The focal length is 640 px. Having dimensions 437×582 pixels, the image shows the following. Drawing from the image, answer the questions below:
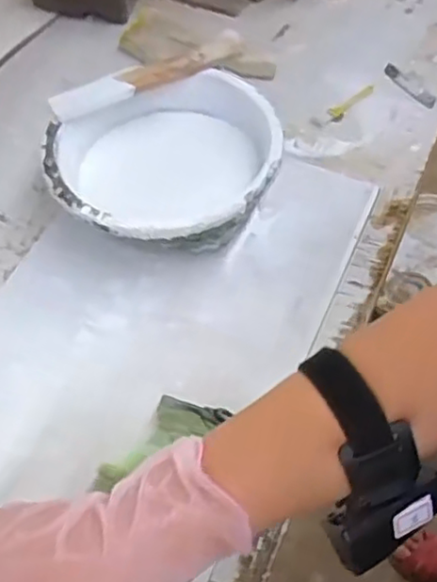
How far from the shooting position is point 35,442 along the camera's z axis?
0.576 metres

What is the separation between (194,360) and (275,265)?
128mm

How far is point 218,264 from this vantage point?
0.645 meters

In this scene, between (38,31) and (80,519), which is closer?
(80,519)

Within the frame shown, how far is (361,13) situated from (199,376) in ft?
1.938

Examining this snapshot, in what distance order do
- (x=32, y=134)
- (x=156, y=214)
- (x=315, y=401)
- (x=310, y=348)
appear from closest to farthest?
(x=315, y=401)
(x=310, y=348)
(x=156, y=214)
(x=32, y=134)

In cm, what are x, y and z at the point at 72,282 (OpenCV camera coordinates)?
(-13.7, -0.7, 66.2)

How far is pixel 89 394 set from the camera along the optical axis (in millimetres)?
596

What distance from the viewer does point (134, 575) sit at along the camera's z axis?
26.5 cm

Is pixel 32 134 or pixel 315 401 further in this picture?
pixel 32 134

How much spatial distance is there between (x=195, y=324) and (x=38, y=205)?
240 mm

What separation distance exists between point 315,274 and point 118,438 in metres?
0.243

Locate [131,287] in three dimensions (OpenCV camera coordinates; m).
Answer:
(-0.080, -0.001, 0.649)

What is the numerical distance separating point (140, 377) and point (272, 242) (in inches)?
7.41

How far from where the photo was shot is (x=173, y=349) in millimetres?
606

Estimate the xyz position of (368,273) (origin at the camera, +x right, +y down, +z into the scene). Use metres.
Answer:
(0.154, -0.017, 0.640)

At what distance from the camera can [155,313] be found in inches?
24.80

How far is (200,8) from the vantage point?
919 millimetres

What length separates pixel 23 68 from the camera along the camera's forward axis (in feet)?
2.779

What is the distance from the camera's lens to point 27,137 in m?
0.787

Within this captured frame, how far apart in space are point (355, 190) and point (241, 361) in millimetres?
238

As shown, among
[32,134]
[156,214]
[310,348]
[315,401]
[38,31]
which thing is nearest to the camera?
[315,401]
